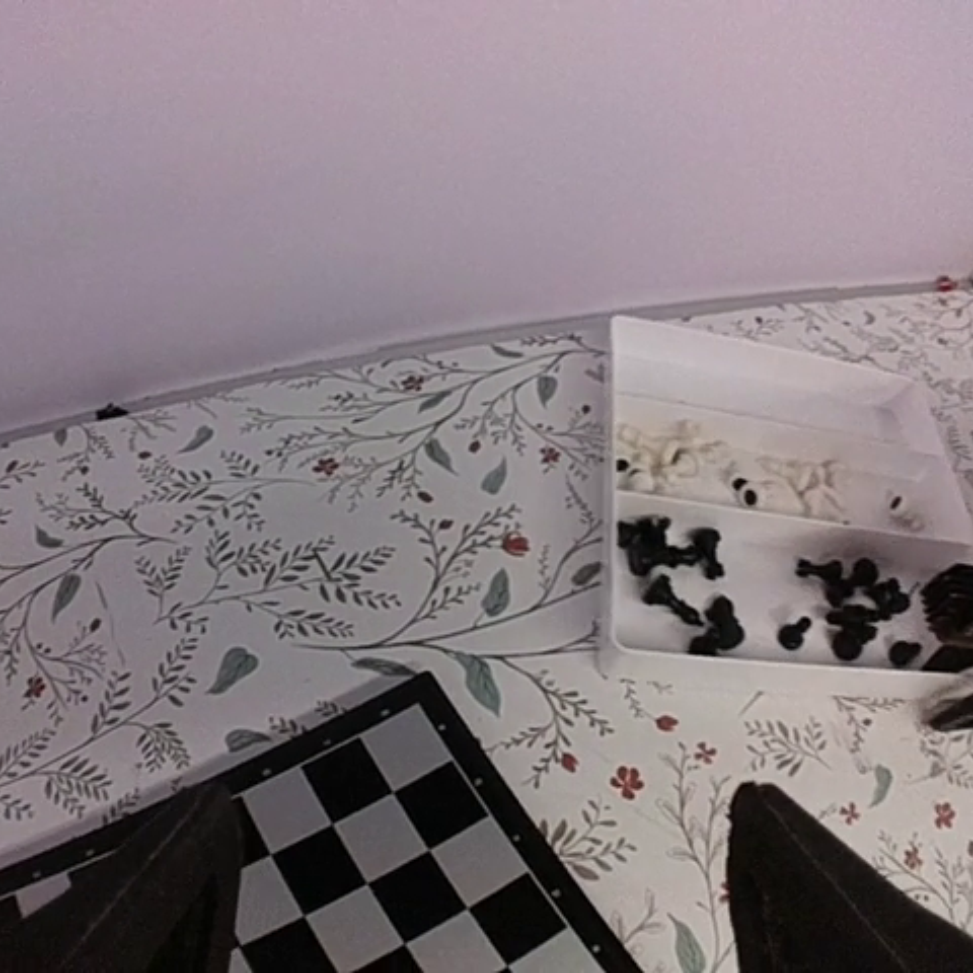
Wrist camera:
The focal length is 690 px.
would 40 millimeters of forward travel leave the gripper short of the black-and-grey checked chessboard seen at x=394, y=860

Yes.

Q: lateral offset of the black-and-grey checked chessboard seen at x=394, y=860 from the end effector's fingertips. (Unit: millimeters) No need to be exact.

Left by 38 millimeters.

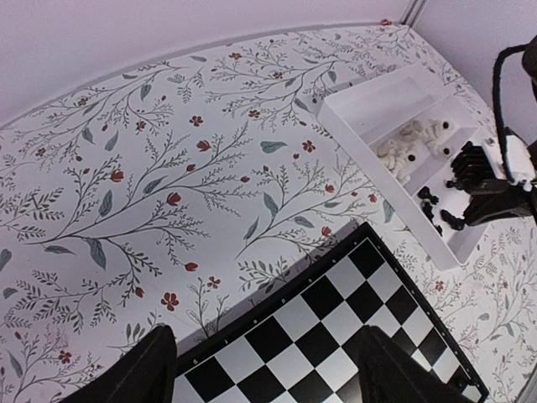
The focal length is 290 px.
would 200 millimeters of forward travel leave the gripper short of the black-and-grey checked chessboard seen at x=289, y=352

No.

Q: lateral offset of the white tray seen at x=366, y=113 from the end effector's fingertips. (Unit: millimeters) No need to be exact.

Right by 143 millimeters.

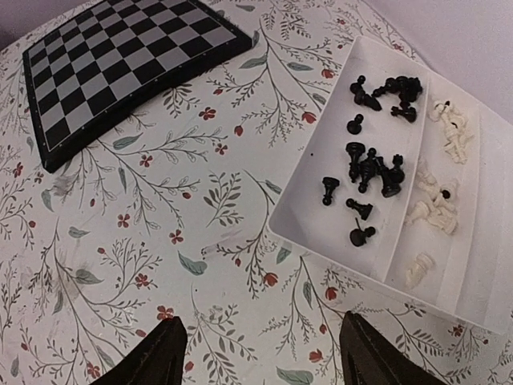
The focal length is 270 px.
would 100 millimeters of forward travel leave the gripper short of the pawn seen at x=355, y=124

Yes.

Q: lateral offset of the pawn seen at x=355, y=124 from the end effector's fingertips. (Unit: millimeters) No need to be exact.

Right by 100 millimeters.

